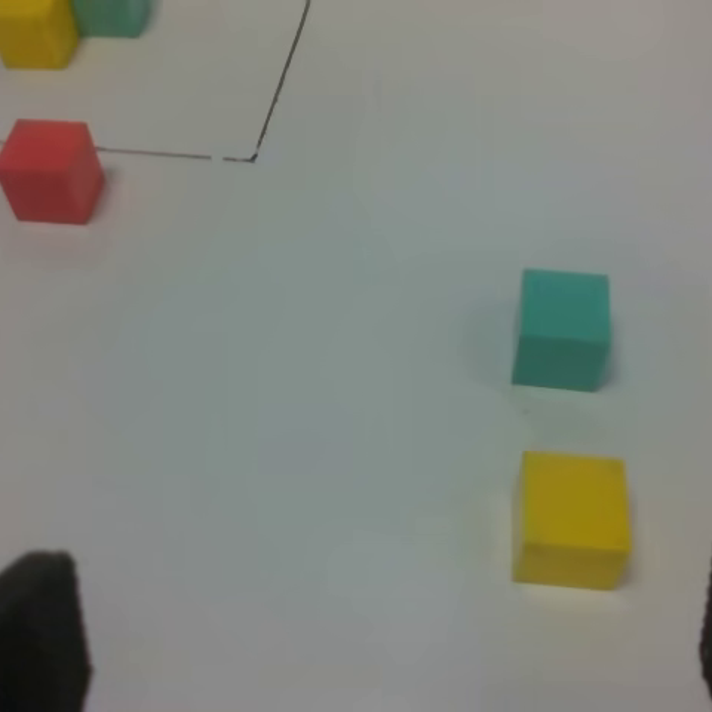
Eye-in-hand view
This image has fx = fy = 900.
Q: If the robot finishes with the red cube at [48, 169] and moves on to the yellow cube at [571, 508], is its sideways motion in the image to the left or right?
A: right
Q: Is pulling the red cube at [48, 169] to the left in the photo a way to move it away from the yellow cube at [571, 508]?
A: yes
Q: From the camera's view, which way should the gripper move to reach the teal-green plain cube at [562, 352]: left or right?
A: right
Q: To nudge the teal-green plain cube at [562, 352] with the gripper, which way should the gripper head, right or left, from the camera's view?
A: right
